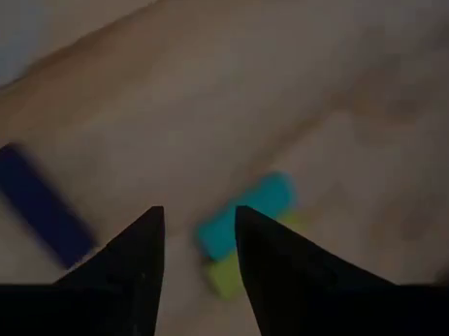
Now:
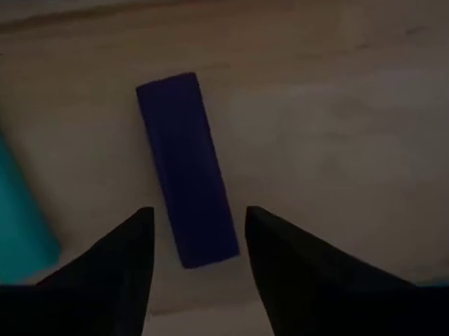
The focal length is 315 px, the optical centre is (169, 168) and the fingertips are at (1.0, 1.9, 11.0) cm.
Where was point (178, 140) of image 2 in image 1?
[22, 190]
